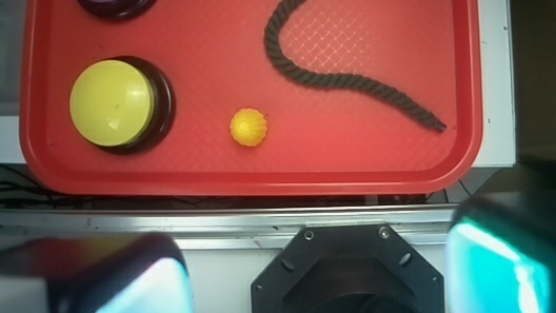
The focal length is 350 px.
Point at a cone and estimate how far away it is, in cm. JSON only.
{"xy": [251, 128], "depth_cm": 27.0}
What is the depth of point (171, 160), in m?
0.291
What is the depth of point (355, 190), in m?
0.283
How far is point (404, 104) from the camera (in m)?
0.295
